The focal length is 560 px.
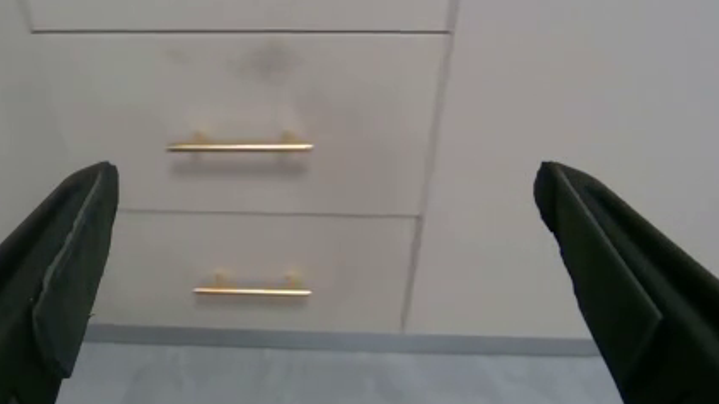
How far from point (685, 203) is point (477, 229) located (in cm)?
23.5

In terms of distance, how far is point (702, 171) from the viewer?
25.95 inches

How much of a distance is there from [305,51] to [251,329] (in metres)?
0.463

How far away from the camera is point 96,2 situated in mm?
493

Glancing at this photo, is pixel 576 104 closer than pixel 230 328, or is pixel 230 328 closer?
pixel 576 104

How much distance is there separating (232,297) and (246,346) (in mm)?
107

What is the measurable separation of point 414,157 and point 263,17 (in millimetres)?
224

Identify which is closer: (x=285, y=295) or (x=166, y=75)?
(x=166, y=75)

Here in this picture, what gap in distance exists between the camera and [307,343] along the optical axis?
33.19 inches

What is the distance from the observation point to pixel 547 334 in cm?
87.6

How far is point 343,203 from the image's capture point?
0.660 m

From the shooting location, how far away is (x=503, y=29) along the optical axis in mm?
541

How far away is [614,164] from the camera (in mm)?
649

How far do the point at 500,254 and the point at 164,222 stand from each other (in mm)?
422

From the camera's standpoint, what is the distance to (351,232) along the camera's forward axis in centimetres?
68.9

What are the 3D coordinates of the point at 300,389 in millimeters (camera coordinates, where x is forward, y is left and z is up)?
(803, 87, -270)

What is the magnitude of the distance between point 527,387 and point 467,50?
510 mm

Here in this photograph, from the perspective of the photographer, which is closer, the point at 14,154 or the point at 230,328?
the point at 14,154

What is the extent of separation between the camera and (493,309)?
819 millimetres

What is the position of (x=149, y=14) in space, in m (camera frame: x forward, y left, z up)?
(0.504, 0.200, 0.179)

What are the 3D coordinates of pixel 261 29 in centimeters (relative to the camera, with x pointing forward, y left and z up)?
(52.1, 9.4, 16.5)
